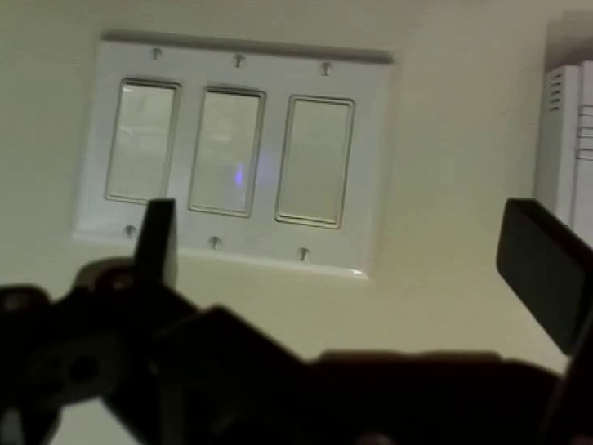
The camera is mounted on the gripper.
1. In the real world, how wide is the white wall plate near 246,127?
15.9cm
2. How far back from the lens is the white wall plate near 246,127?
32.1cm
